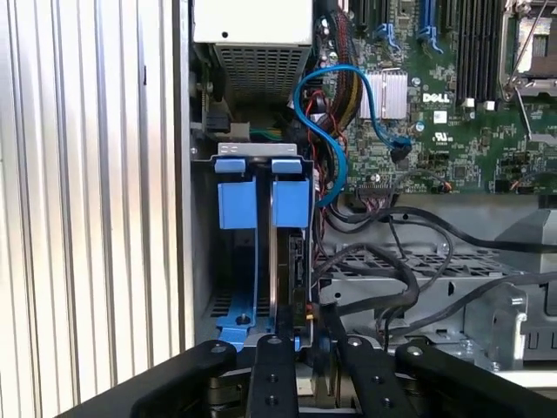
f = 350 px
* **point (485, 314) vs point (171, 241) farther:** point (171, 241)
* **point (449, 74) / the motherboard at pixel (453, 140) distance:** 63 mm
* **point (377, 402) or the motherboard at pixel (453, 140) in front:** point (377, 402)
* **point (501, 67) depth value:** 332 mm
